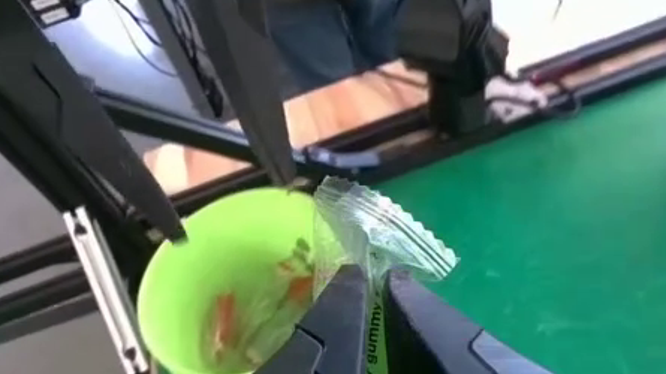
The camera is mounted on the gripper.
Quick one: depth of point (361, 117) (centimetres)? about 57.1 centimetres
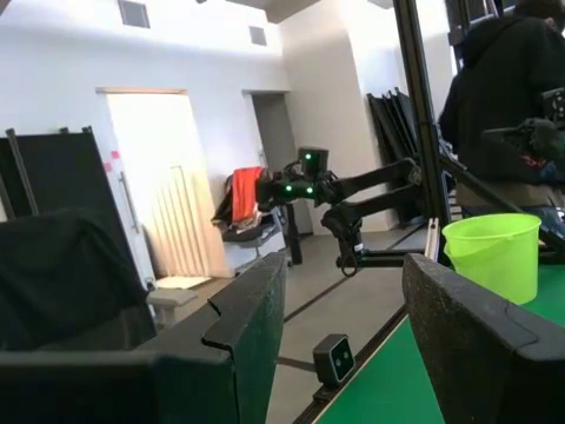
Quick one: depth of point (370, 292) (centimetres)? about 299.9 centimetres
